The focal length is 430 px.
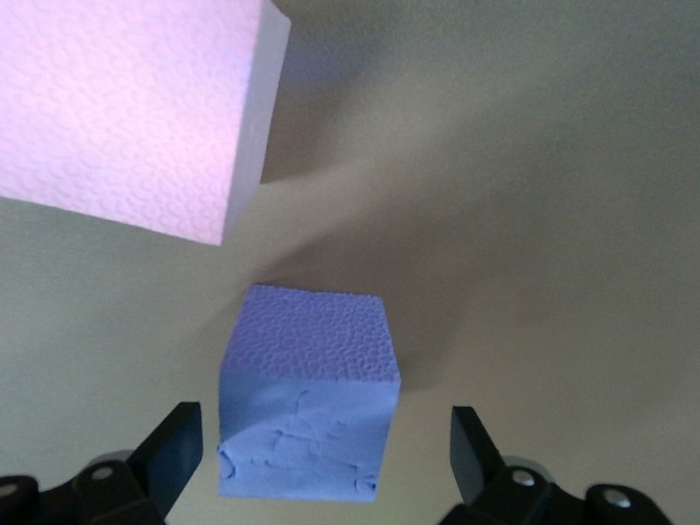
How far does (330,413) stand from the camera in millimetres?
144

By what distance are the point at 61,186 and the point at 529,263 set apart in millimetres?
173

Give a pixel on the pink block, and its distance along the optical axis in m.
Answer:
(131,111), 0.096 m

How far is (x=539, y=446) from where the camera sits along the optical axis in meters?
0.238

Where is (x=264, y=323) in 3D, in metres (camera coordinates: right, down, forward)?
(-0.034, 0.021, 0.160)

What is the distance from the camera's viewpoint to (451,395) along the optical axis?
0.219 m

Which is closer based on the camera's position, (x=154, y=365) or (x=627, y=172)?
(x=627, y=172)

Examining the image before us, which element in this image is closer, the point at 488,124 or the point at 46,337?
the point at 488,124

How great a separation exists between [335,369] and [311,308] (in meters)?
0.038

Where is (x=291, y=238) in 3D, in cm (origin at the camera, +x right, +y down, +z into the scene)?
(-2.6, -1.2, 17.8)

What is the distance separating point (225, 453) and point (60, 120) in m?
0.115

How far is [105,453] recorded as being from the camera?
8.79 inches

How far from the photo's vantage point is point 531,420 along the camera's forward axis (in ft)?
0.753

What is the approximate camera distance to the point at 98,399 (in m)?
0.208

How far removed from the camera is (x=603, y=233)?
184mm

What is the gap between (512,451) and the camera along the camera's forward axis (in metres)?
0.239

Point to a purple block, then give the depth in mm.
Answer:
(307, 406), 142 mm

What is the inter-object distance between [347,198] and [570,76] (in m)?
0.095

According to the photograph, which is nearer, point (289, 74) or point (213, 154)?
point (213, 154)
